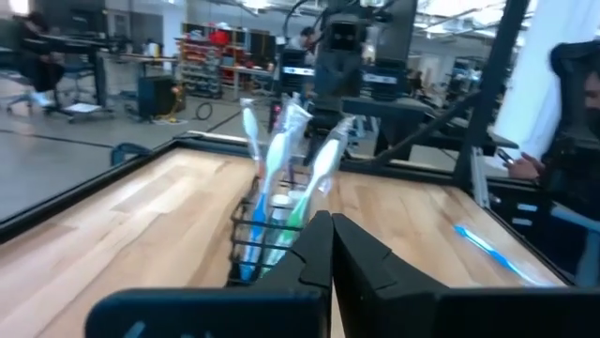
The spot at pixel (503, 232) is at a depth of 54.7 cm.
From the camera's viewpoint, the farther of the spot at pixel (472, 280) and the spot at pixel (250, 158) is the spot at pixel (250, 158).
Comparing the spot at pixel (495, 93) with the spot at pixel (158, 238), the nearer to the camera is the spot at pixel (158, 238).
